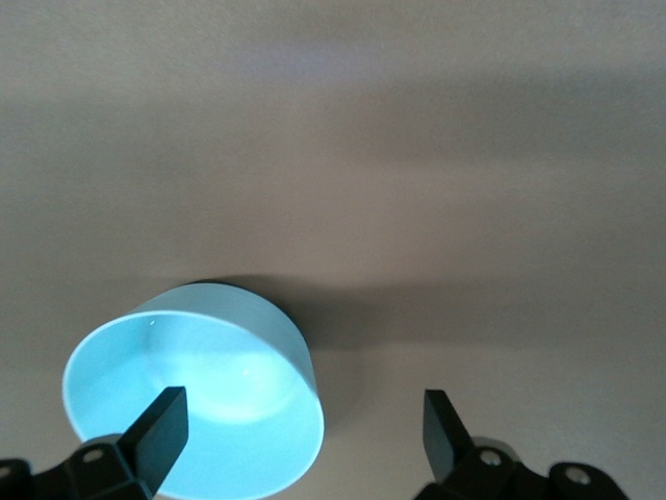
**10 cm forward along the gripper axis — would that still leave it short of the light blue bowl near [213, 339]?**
no

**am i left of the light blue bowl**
no

